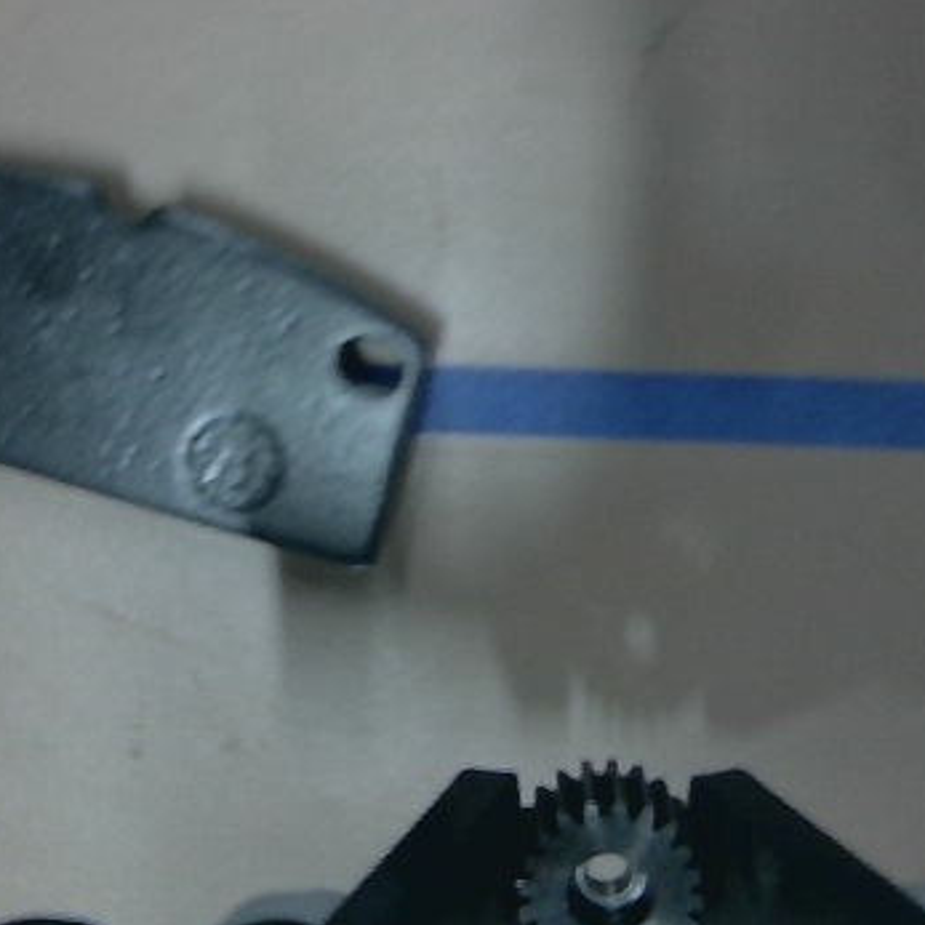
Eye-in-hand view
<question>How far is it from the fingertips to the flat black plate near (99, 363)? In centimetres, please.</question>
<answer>Looks like 9 centimetres.</answer>
